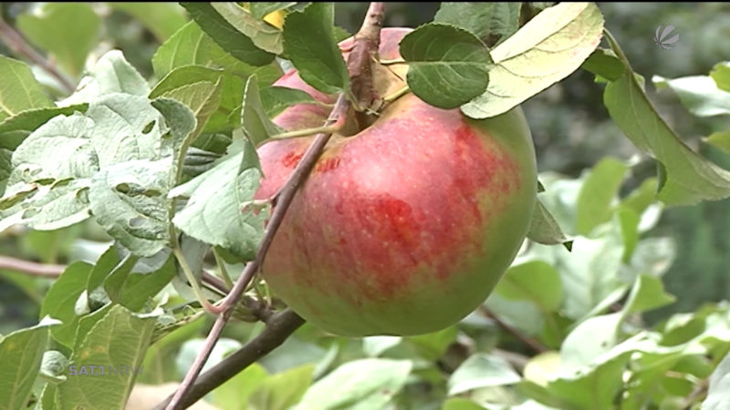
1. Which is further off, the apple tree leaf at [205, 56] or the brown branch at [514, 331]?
the brown branch
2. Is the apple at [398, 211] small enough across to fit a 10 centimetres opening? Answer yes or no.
yes
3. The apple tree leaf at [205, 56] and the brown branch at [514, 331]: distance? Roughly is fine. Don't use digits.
thirty centimetres
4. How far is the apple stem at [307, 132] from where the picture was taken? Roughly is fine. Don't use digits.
forty-one centimetres
